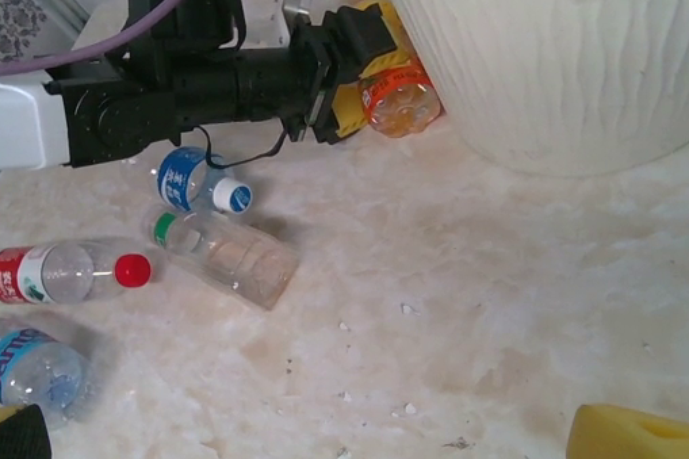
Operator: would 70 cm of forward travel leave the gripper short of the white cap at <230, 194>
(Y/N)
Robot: N
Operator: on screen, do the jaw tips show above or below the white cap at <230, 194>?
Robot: below
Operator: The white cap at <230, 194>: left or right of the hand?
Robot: left
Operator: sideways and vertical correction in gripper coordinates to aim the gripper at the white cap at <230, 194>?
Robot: left by 6.5 cm and down by 10.6 cm
